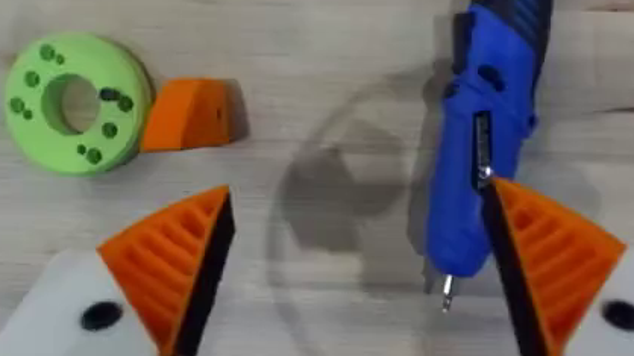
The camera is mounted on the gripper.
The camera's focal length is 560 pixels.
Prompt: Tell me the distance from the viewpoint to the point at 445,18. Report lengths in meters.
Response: 0.337 m.

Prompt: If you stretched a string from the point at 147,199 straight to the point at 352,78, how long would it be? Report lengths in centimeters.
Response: 15.5 cm.

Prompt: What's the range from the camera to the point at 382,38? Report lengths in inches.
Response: 13.5 in.

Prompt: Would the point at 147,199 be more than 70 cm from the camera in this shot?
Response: No.

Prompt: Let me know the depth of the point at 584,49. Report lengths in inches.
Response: 13.0 in.

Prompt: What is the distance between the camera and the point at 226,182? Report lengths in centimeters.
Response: 36.2 cm.

